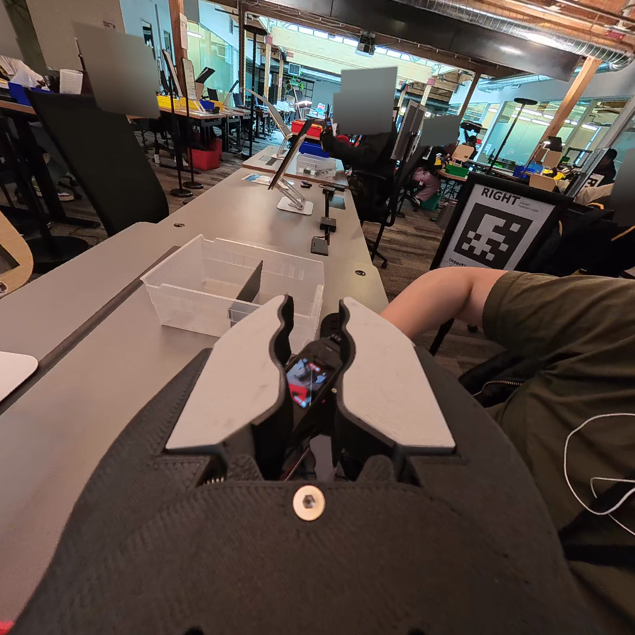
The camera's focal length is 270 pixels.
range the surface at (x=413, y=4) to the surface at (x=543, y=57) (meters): 2.48
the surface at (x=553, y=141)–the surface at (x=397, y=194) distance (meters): 4.25
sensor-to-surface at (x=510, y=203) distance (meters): 0.69
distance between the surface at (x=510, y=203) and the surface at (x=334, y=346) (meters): 0.72
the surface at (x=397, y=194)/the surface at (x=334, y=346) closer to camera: surface at (x=334, y=346)
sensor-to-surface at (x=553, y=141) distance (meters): 4.20
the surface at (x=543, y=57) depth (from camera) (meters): 4.61
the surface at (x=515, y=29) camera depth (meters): 4.18
